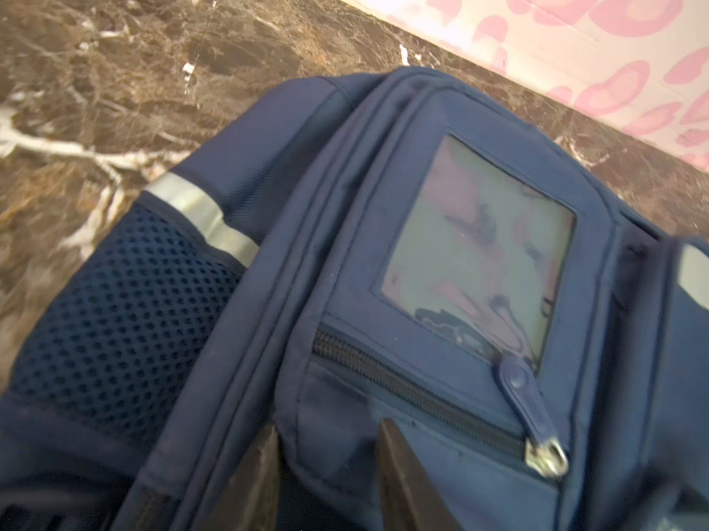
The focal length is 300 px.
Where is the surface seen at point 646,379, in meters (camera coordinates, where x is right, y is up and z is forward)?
(0.118, -0.043, 0.133)

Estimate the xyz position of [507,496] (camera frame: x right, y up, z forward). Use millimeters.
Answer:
(49, -71, 102)

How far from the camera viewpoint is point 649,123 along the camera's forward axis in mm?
387

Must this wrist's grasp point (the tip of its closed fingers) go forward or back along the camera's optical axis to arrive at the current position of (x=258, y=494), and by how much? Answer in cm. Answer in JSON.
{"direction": "back", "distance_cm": 3.0}

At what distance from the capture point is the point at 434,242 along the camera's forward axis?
0.122 m

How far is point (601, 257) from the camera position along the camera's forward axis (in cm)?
16.0

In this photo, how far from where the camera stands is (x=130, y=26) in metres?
0.157

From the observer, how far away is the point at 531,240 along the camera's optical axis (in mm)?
145

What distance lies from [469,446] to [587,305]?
90 millimetres

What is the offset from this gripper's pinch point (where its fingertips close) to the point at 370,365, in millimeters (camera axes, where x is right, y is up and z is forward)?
(14, 22, -1)

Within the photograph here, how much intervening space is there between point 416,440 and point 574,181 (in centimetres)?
15.3

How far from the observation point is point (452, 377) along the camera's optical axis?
104 mm

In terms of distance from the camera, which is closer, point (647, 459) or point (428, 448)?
point (428, 448)

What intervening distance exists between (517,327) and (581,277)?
52 millimetres

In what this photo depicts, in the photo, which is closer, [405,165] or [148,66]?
[405,165]

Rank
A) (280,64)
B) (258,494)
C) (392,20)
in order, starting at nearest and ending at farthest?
1. (258,494)
2. (280,64)
3. (392,20)

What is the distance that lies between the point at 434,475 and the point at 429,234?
7.8cm

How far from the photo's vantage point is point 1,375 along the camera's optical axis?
0.095 metres

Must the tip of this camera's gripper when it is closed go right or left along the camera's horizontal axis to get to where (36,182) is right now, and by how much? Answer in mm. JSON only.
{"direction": "left", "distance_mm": 128}

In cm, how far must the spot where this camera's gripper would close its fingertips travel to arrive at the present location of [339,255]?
5.4

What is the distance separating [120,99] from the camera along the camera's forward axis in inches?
5.58

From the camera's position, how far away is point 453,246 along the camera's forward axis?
12.6cm

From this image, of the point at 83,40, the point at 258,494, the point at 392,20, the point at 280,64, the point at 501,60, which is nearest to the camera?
the point at 258,494

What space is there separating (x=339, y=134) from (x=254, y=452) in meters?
0.106

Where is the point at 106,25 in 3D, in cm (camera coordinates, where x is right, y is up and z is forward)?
(-13.7, 12.4, 15.1)

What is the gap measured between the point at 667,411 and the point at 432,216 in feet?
0.404

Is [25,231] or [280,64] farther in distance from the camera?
[280,64]
